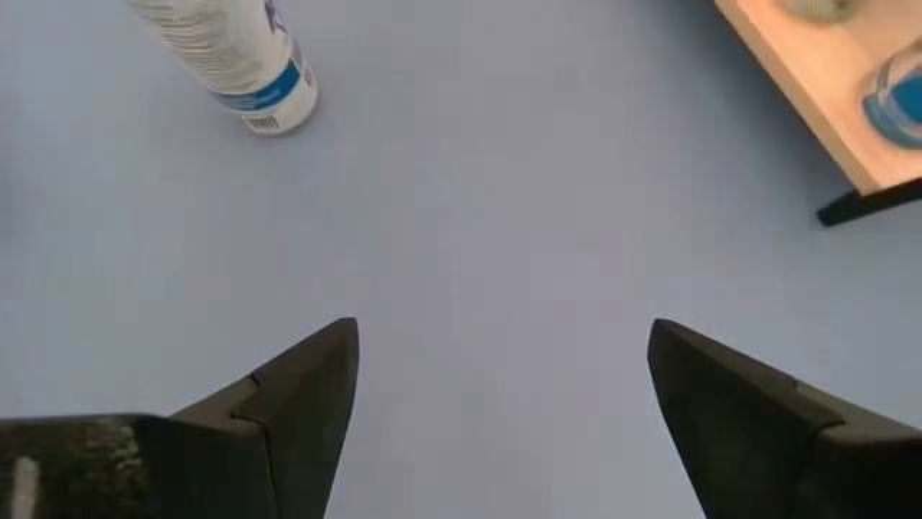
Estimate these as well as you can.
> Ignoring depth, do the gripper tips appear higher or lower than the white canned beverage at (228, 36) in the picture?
In the picture, the gripper tips appear lower than the white canned beverage at (228, 36).
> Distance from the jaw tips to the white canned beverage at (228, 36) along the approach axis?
The forward distance from the fingertips along the tool axis to the white canned beverage at (228, 36) is 13.1 centimetres.
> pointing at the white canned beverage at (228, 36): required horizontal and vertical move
In the wrist camera view, aligning the jaws with the white canned beverage at (228, 36) takes a move of 11.7 centimetres to the left and 7.7 centimetres up.
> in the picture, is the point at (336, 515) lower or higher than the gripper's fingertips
In the picture, the point at (336, 515) appears lower than the gripper's fingertips.
